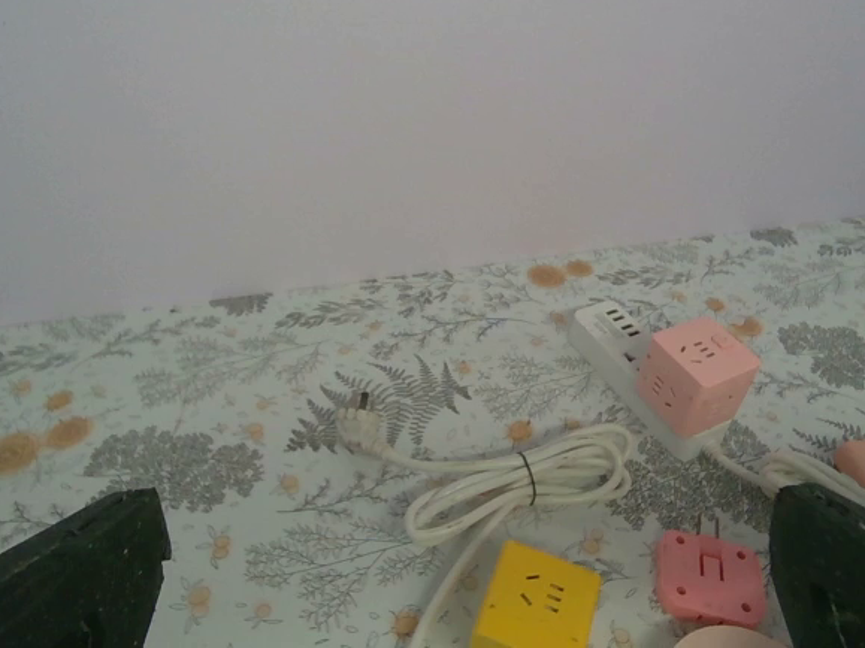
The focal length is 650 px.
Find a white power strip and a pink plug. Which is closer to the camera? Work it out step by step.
White power strip: at (608, 338), depth ≈ 57.0 cm
Pink plug: at (710, 581), depth ≈ 41.4 cm
Comparison: 41.4 < 57.0
Closer to the camera: pink plug
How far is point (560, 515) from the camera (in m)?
0.465
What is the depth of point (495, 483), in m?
0.442
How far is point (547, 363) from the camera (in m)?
0.582
